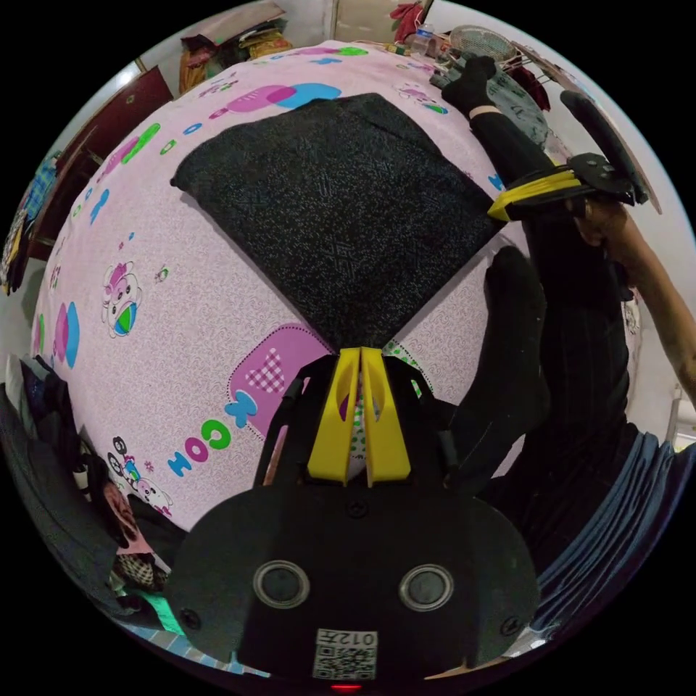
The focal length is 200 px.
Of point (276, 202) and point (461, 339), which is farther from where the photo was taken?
point (461, 339)

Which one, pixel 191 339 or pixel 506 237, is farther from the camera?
pixel 506 237

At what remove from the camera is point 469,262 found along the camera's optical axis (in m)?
0.239

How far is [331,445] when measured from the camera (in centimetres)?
7.0

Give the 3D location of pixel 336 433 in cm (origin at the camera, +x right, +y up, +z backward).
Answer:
(-0.6, -3.1, -7.6)

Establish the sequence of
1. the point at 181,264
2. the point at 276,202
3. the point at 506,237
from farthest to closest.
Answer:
the point at 506,237 → the point at 181,264 → the point at 276,202

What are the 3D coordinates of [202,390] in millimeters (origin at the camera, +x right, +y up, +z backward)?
(-188, -46, -215)

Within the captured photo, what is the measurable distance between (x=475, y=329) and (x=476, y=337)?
0.011 meters

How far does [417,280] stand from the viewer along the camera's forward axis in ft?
0.618

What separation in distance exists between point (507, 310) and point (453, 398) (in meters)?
0.132

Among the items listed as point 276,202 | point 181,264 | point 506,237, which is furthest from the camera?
point 506,237

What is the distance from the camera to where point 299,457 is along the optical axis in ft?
0.213

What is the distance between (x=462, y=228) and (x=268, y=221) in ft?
0.689

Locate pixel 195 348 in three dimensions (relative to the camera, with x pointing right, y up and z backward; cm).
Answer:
(-19.4, 0.7, -20.9)

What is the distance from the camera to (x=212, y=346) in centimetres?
21.2

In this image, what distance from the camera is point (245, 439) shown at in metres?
0.224

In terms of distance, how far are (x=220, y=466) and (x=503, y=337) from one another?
1.336ft

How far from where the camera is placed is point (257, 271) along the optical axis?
213 millimetres

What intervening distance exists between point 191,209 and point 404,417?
360mm

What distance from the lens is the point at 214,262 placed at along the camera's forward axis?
0.205 metres

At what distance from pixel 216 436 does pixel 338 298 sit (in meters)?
0.233

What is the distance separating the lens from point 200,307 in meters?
0.207
